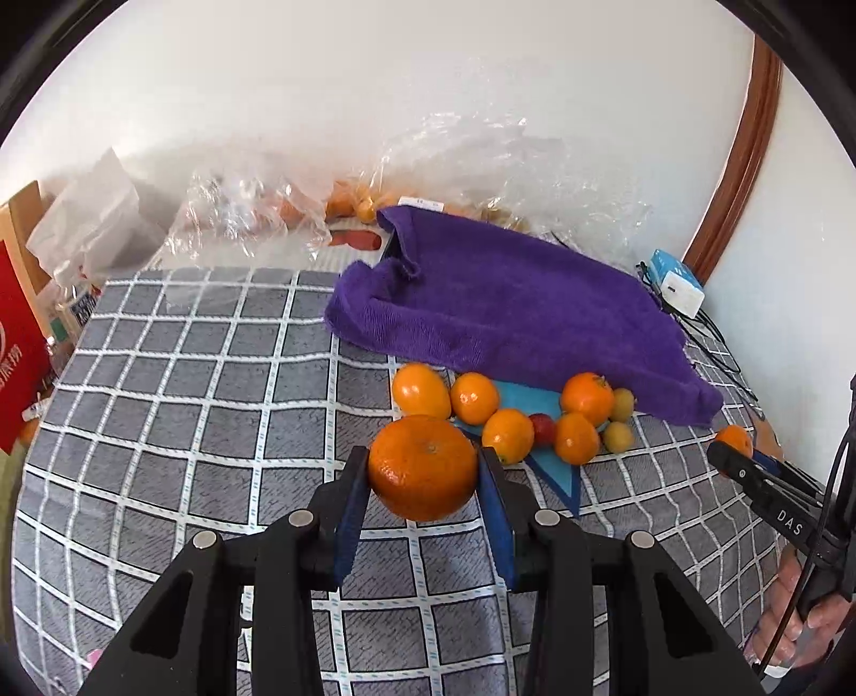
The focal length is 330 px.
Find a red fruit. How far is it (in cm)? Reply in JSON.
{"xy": [545, 429], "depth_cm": 20.2}
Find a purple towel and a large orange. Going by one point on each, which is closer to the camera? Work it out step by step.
Purple towel: at (482, 298), depth ~ 30.3 cm
Large orange: at (423, 467), depth ~ 9.9 cm
Comparison: 9.9 < 30.3
Closer: large orange
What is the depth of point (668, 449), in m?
0.229
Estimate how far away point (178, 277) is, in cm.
23.0
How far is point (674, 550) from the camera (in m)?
0.162
